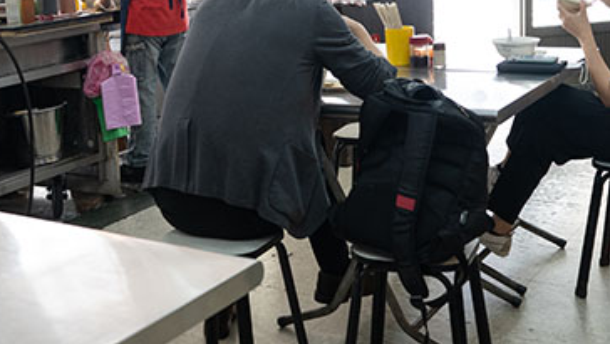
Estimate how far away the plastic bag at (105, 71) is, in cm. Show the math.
Endpoints: (82, 90), (124, 57)
Actual size ≈ 26.9 cm
Size in the image = √((124 − 82)² + (90 − 57)²) = 53 px
Focal length ≈ 960 px
Distance from the camera = focal length × actual size ÷ size in the image = 960 × 26.9 ÷ 53 = 487.2 cm
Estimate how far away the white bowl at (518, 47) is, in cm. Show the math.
Endpoints: (493, 44), (539, 42)
Actual size ≈ 18.0 cm
Size in the image = √((539 − 493)² + (44 − 42)²) = 46 px
Distance from the camera = focal length × actual size ÷ size in the image = 960 × 18.0 ÷ 46 = 375.7 cm
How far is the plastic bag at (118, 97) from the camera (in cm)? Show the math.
Endpoints: (116, 72), (123, 129)
Actual size ≈ 28.9 cm
Size in the image = √((123 − 116)² + (129 − 72)²) = 57 px
Distance from the camera = focal length × actual size ÷ size in the image = 960 × 28.9 ÷ 57 = 486.7 cm
